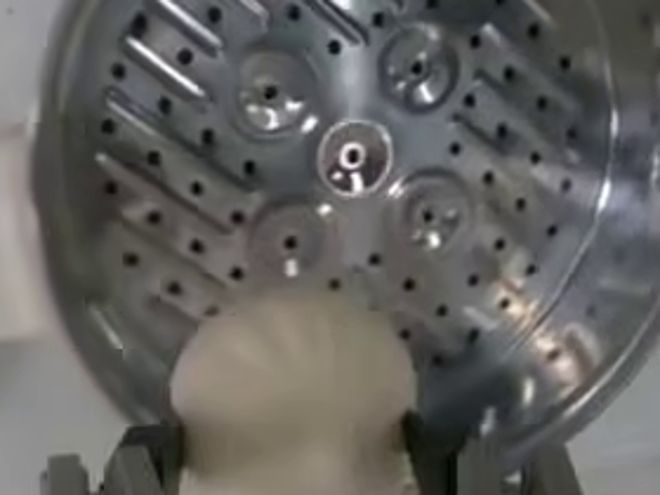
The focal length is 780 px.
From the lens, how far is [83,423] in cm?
53.6

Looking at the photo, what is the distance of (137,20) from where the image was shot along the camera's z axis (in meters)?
0.34

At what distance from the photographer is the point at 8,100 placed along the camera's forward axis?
47.2 cm

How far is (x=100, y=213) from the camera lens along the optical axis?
359mm

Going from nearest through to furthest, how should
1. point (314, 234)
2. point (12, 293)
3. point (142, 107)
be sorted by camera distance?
point (12, 293), point (142, 107), point (314, 234)

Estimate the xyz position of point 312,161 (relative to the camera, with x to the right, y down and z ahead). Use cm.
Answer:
(-0.9, -4.2, 38.0)

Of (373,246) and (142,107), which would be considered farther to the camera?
(373,246)

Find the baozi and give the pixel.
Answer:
[291, 394]

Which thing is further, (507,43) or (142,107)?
(507,43)

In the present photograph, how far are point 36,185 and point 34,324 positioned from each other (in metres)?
0.06

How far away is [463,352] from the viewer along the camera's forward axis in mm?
421

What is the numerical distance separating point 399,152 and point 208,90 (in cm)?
10.0

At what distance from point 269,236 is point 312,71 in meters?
0.08

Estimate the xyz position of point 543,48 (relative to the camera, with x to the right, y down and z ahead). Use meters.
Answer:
(0.107, -0.101, 0.404)

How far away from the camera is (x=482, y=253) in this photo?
0.42 metres

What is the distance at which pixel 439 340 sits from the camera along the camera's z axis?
417 millimetres

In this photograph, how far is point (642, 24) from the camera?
14.63 inches

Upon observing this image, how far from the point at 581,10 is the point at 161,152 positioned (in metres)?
0.22
